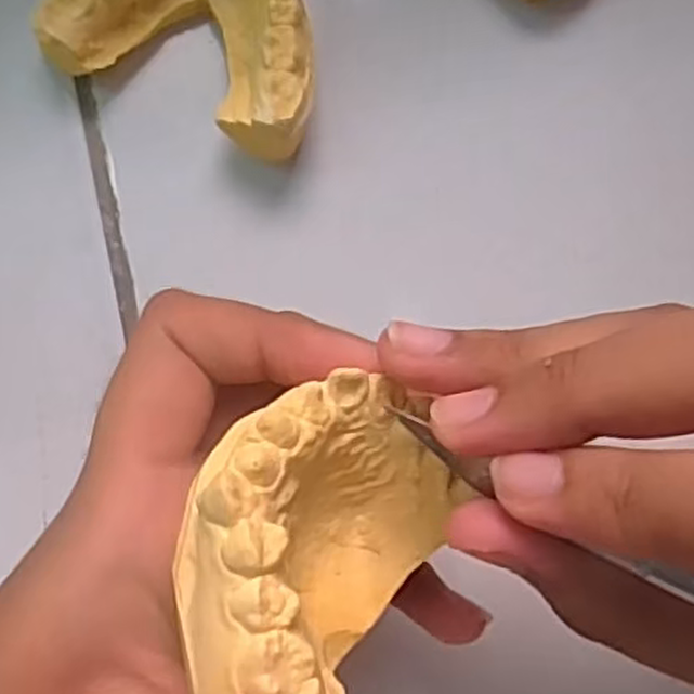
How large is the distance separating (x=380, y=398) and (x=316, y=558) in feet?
0.101

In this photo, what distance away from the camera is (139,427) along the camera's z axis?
0.462ft

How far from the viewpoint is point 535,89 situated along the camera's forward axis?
233mm

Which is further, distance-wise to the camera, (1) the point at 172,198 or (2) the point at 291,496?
(1) the point at 172,198

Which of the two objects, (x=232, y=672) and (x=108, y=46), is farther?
(x=108, y=46)

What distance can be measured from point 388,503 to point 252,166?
10.4 centimetres

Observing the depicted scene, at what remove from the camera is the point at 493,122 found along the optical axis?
0.763 ft

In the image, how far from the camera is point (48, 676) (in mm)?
131

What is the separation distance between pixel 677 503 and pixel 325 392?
0.188ft

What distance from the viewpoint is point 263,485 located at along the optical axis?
5.12 inches

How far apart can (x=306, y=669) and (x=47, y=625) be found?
43 millimetres

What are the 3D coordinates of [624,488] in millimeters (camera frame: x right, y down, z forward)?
(36, 18, 112)

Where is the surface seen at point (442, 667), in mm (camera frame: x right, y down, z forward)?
(24, 80, 218)

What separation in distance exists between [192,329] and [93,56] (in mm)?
95

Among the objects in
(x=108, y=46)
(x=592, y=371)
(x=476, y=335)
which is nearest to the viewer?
(x=592, y=371)

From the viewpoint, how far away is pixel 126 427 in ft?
0.462

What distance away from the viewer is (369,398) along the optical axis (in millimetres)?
143

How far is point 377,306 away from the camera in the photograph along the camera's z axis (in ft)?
0.733

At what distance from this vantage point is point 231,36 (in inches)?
8.31

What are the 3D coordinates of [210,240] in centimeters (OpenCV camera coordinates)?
(-3.6, -2.8, 21.7)

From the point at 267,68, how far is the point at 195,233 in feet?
0.154

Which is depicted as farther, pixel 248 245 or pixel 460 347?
pixel 248 245

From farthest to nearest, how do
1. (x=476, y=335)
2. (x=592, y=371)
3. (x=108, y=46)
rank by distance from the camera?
1. (x=108, y=46)
2. (x=476, y=335)
3. (x=592, y=371)
